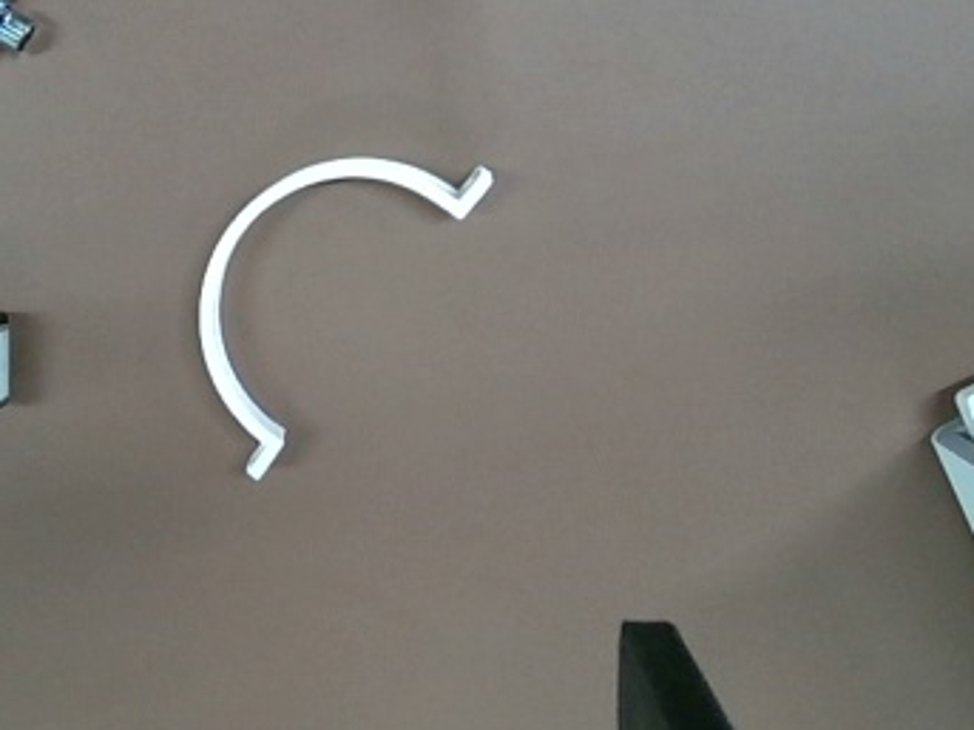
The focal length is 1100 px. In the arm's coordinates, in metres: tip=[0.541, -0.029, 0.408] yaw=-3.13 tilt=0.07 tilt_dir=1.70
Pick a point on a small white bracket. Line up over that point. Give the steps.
Small white bracket: at (381, 171)
Spot straight below the gripper: (343, 230)
Offset right in the picture ≈ 0.020 m
Offset up in the picture ≈ 0.031 m
Picture right, in the arm's axes = (cos(yaw), sin(yaw)) = (cos(-3.13), sin(-3.13)) = (-1.000, -0.012)
Picture up, in the arm's axes = (-sin(yaw), cos(yaw)) = (0.012, -1.000)
Move = offset right · picture right + offset up · picture up = 0.020 · (-1.000, -0.012) + 0.031 · (0.012, -1.000) = (-0.020, -0.031) m
Goal = tip + move = (0.541, -0.029) + (-0.020, -0.031) = (0.521, -0.060) m
Distance to move = √((-0.020)² + (-0.031)²) = 0.037 m
Already lined up (within 0.02 m)? 0.037 ≥ 0.02, so no
